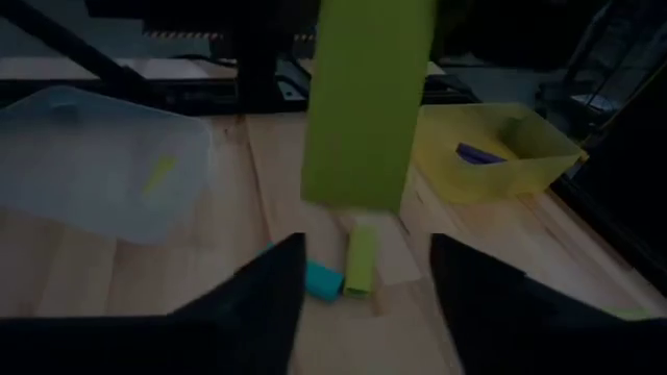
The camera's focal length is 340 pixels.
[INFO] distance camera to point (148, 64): 557 mm
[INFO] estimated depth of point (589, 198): 432 mm
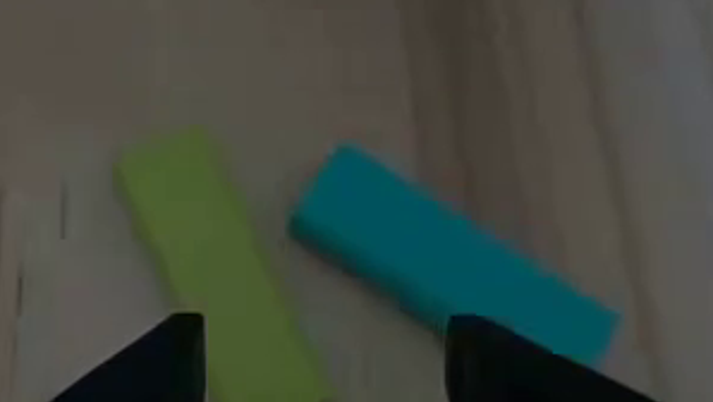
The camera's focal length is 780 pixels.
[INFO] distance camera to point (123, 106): 202 mm
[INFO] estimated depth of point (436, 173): 205 mm
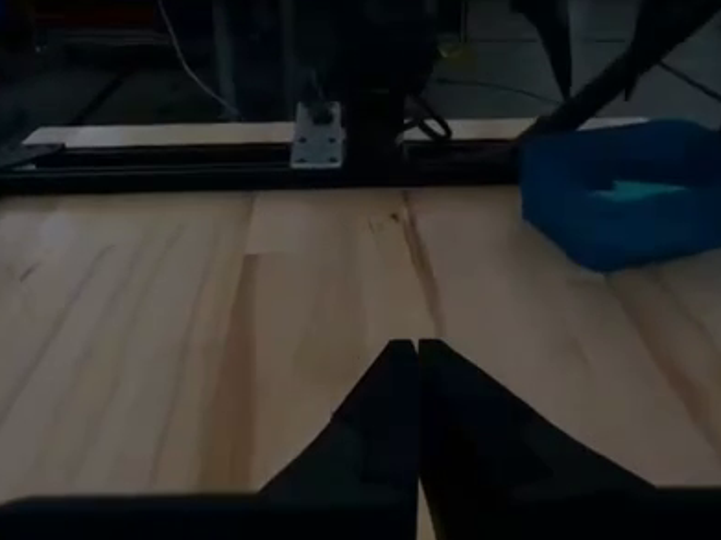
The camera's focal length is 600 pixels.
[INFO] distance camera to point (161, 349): 389 mm
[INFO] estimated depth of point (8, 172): 576 mm
